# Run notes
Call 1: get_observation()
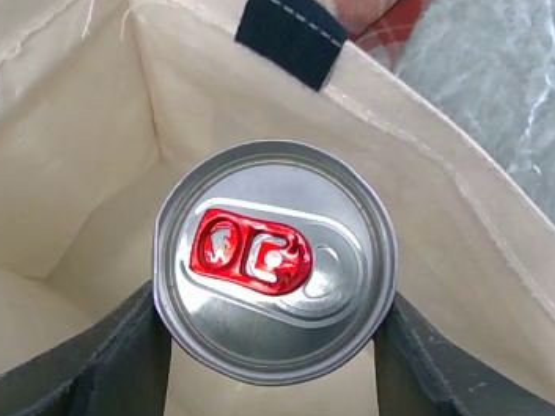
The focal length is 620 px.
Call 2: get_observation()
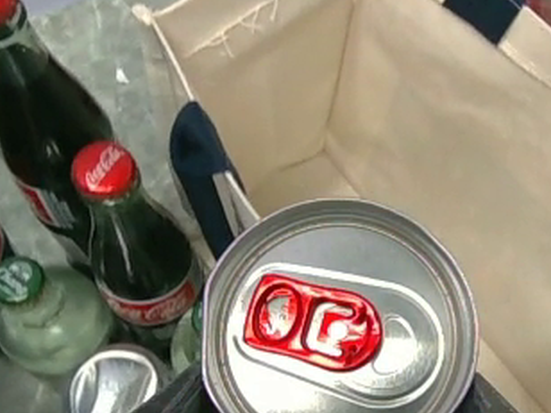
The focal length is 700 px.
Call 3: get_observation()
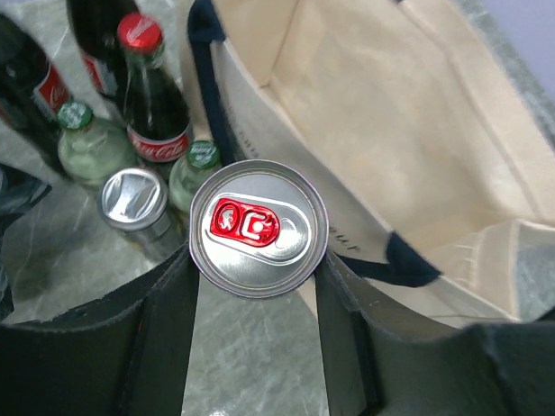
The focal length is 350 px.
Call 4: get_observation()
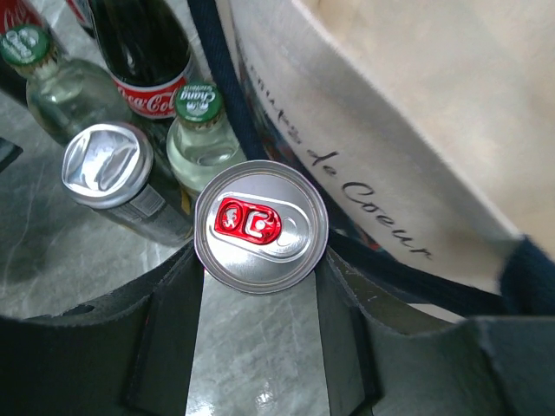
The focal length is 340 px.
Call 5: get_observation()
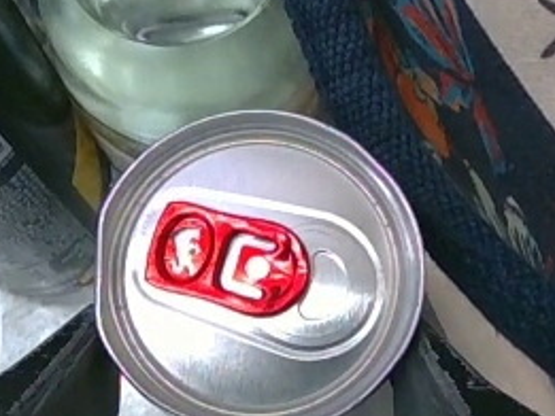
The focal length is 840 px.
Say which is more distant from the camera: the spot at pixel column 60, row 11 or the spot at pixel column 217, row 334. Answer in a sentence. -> Measured from the camera, the farther of the spot at pixel column 60, row 11 and the spot at pixel column 217, row 334 is the spot at pixel column 60, row 11.
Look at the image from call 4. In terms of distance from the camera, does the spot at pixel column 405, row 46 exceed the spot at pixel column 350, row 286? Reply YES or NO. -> YES
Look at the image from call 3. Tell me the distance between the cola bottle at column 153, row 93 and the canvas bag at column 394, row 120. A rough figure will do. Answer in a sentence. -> A string stretched from the cola bottle at column 153, row 93 to the canvas bag at column 394, row 120 would measure 236 mm.
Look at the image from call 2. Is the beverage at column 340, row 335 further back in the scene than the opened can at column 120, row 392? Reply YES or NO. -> NO
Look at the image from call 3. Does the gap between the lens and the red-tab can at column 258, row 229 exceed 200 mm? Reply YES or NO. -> NO
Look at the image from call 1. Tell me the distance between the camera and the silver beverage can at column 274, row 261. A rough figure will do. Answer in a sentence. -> The camera is separated from the silver beverage can at column 274, row 261 by 129 mm.
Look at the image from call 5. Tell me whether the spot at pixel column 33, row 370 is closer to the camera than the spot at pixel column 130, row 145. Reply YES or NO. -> YES
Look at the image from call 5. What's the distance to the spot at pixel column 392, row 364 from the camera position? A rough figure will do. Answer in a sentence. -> Along the camera's viewing axis, the spot at pixel column 392, row 364 is 126 mm out.
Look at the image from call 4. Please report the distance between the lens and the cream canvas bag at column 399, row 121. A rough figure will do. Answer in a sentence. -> The camera sees the cream canvas bag at column 399, row 121 at a depth of 100 mm.
